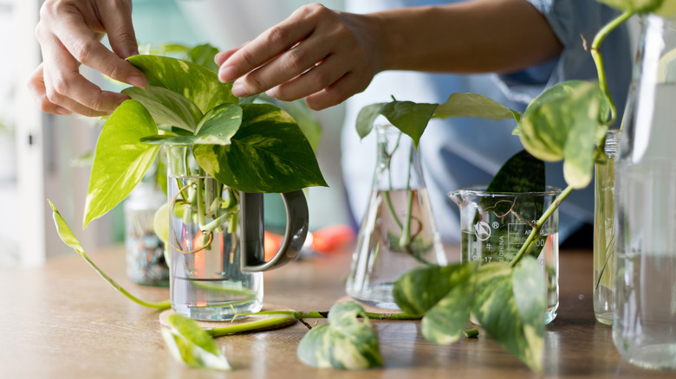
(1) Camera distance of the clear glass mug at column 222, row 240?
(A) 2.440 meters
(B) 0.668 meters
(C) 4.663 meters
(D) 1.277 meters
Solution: (B)
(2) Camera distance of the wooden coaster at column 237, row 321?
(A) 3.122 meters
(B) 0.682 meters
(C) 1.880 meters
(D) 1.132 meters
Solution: (B)
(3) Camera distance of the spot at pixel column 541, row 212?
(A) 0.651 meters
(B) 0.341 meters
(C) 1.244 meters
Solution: (A)
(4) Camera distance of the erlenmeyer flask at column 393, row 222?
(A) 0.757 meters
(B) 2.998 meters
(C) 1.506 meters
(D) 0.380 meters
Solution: (A)
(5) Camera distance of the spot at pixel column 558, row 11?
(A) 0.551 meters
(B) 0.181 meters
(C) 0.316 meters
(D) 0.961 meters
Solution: (D)
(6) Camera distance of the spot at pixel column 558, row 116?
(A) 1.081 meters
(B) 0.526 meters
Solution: (B)
